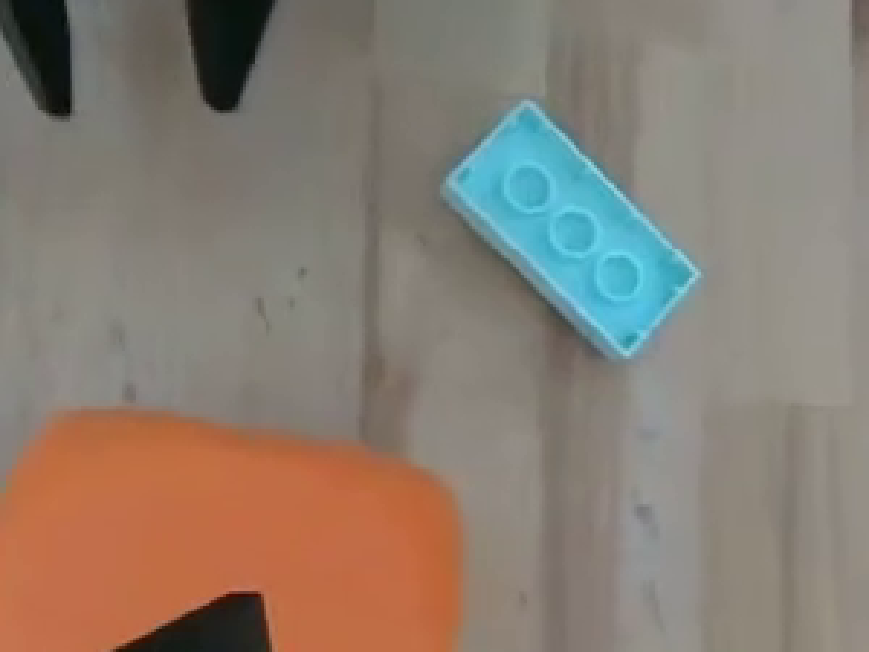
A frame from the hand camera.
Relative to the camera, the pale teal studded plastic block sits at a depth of 239 millimetres.
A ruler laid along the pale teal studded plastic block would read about 64 millimetres.
